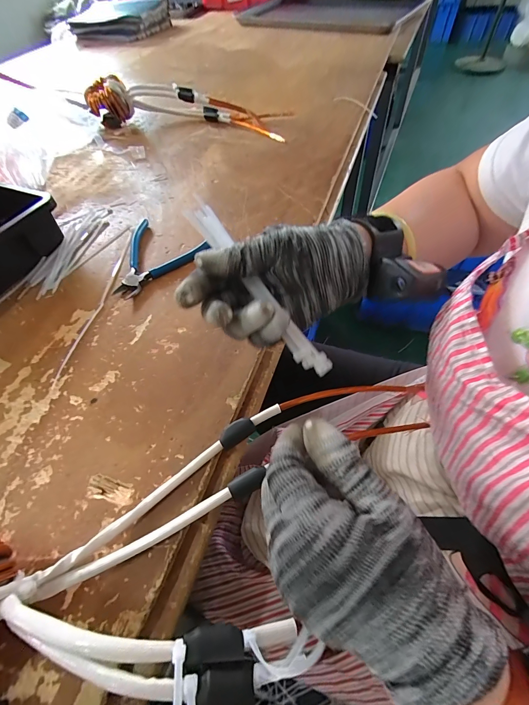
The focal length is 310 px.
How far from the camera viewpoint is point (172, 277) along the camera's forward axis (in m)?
0.394

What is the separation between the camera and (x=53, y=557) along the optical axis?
0.232m

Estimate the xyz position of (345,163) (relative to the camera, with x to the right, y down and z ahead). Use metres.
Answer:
(0.142, -0.329, 0.545)

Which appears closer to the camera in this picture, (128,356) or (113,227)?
(128,356)

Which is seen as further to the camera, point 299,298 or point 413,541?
point 299,298

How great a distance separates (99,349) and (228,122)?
558 millimetres

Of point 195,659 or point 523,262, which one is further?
point 523,262

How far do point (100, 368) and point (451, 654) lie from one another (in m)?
0.334

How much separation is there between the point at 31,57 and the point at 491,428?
63.05 inches

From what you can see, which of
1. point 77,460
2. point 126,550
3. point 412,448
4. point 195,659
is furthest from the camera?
point 412,448

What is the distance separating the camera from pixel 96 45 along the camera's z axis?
1050mm

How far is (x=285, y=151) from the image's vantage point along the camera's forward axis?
56.6 centimetres

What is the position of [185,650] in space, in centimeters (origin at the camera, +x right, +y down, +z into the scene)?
(-4.1, 15.4, 16.1)

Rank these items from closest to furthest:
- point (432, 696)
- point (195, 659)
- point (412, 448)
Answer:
point (432, 696)
point (195, 659)
point (412, 448)

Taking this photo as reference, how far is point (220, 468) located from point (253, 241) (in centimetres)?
19.2

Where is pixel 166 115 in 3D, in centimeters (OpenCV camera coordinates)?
(-20.5, -49.9, 65.7)

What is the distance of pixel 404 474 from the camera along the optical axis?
0.983ft

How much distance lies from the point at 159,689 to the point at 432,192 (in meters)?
0.423

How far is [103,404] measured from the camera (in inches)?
11.89

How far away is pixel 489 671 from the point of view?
0.418 ft

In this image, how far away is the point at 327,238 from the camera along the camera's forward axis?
0.751ft

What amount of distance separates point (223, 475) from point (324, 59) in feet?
3.450

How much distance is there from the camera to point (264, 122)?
24.06 inches
